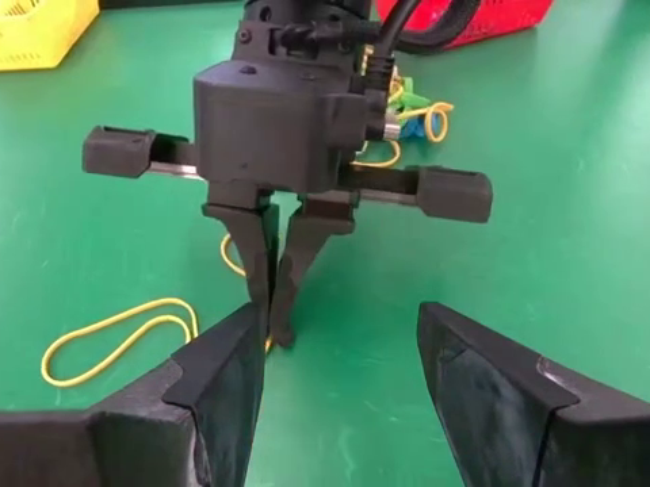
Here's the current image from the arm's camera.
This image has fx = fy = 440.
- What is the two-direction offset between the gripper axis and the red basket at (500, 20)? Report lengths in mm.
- right: 163 millimeters; up: 112 millimeters
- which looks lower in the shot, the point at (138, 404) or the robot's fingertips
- the point at (138, 404)
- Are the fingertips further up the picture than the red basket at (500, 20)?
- no
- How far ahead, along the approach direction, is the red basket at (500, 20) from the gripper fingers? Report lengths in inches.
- 13.0 inches
